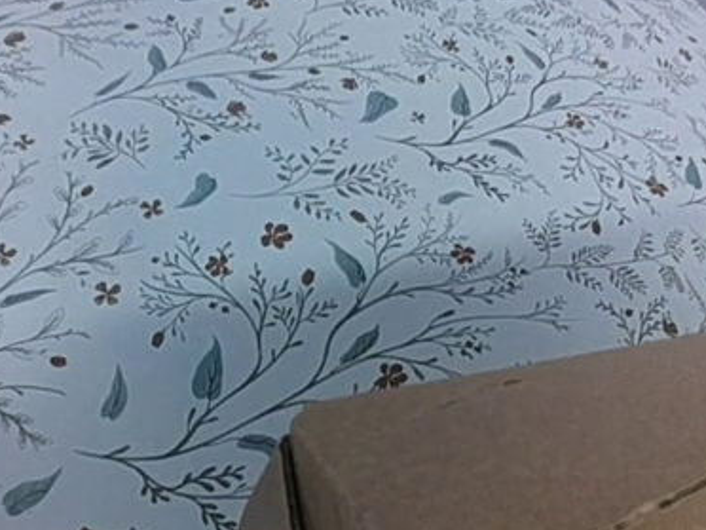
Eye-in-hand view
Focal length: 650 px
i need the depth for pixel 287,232 Maybe 0.34 m.
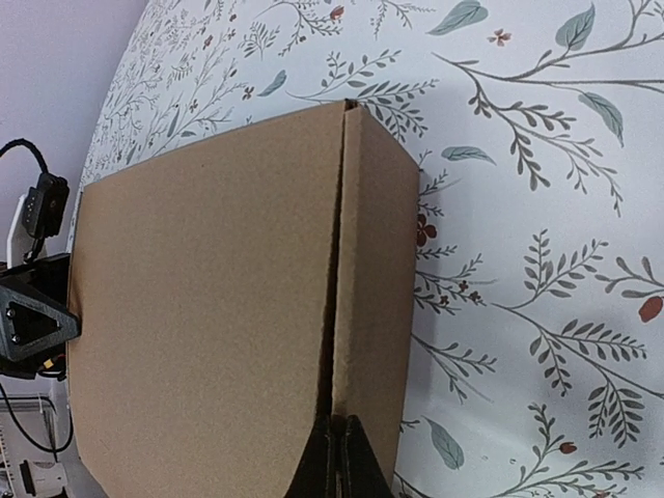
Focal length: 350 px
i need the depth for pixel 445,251 Maybe 0.14 m.
